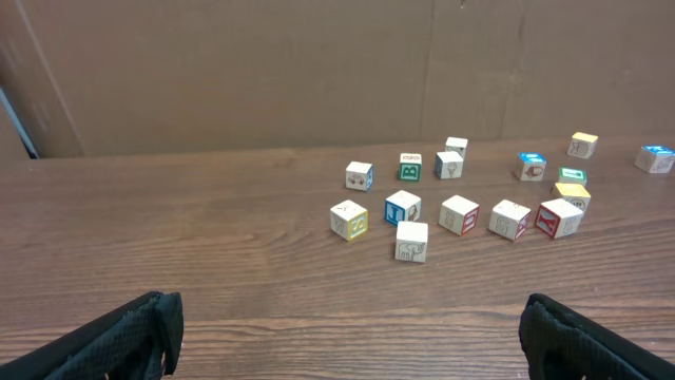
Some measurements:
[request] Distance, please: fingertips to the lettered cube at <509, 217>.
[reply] About 327 mm
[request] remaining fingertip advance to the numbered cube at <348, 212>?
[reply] About 260 mm
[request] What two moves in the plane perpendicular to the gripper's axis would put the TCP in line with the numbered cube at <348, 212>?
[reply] 11 mm to the right and 117 mm down
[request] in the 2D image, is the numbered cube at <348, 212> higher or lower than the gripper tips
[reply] Higher
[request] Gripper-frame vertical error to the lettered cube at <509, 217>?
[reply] 115 mm down
